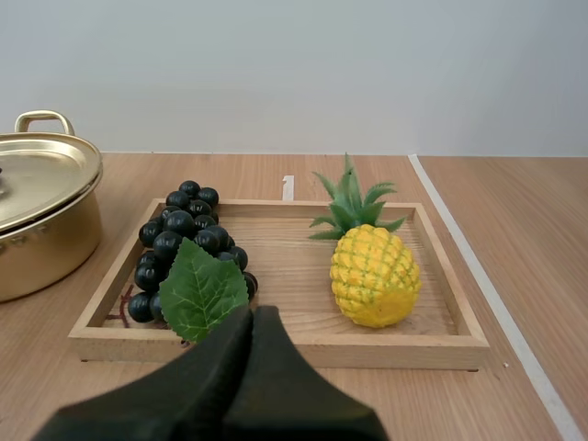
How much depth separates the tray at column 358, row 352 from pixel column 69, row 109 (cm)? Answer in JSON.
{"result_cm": 22.6}
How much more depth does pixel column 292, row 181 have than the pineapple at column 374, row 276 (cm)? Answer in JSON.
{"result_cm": 21.0}
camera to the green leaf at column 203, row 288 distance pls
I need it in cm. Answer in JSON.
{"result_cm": 21.9}
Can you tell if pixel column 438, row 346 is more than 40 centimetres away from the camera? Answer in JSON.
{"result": false}
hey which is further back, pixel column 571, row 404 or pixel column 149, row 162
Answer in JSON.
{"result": "pixel column 149, row 162"}
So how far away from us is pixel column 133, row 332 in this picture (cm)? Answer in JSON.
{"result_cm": 22.3}
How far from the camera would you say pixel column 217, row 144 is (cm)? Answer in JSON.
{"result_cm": 47.5}
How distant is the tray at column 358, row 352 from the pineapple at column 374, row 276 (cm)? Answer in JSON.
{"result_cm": 5.0}
